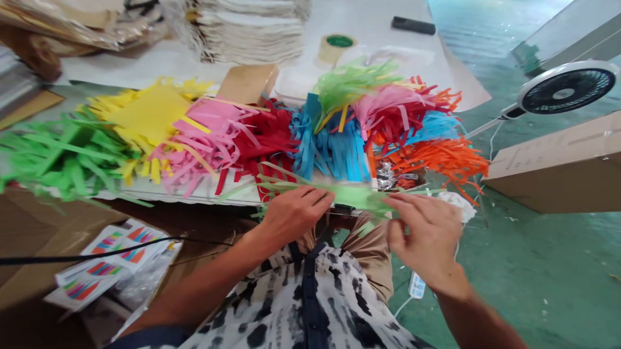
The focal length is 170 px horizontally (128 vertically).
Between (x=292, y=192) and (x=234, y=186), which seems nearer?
(x=292, y=192)

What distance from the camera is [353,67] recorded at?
30.5 centimetres

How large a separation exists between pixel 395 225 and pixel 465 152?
11.41 inches

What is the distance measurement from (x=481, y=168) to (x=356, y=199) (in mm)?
281

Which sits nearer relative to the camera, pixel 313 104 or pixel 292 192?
pixel 292 192

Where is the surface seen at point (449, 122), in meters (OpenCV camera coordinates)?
(0.265, -0.132, 0.318)

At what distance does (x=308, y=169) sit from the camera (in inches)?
13.45

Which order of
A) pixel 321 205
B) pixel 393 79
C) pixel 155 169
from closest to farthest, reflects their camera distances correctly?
1. pixel 321 205
2. pixel 393 79
3. pixel 155 169

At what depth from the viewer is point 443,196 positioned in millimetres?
338

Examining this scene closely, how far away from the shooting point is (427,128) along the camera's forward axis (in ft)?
1.145

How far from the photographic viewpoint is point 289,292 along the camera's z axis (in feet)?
1.107

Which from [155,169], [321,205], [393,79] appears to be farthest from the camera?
[155,169]

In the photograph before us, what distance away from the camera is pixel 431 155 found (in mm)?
358

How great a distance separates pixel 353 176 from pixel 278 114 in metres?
0.232

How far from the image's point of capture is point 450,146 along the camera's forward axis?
357mm

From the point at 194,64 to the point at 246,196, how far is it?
0.518 metres

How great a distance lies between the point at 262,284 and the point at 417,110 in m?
0.579

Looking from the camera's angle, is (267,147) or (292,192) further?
(267,147)

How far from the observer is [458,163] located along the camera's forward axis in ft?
1.147

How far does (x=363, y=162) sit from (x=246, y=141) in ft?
0.808

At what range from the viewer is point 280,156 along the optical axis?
35.3 centimetres

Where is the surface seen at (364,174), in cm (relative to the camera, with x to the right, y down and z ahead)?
(11.5, 0.0, 35.6)

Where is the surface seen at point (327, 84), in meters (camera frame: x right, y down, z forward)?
(0.033, -0.230, 0.333)
